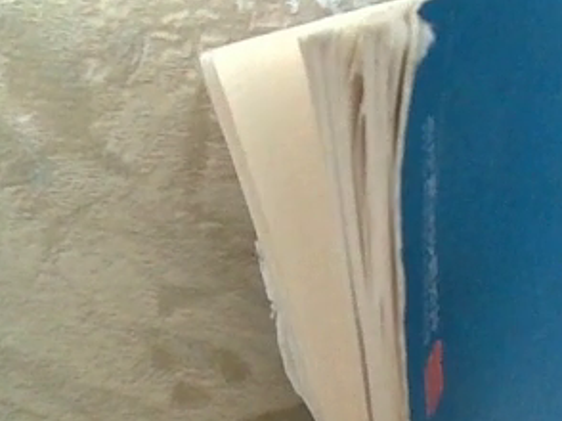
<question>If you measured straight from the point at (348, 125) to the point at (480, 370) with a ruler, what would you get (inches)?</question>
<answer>Close to 1.4 inches.</answer>
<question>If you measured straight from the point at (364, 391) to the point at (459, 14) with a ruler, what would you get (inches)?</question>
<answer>Close to 1.6 inches.</answer>
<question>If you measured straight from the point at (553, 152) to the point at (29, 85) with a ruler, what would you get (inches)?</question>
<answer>Close to 2.4 inches.</answer>
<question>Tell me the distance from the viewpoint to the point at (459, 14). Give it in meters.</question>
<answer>Looks like 0.081 meters.</answer>
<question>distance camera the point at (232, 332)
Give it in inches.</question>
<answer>Approximately 3.9 inches.</answer>
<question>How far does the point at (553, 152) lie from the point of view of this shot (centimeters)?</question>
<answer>Its depth is about 8.9 centimeters.</answer>
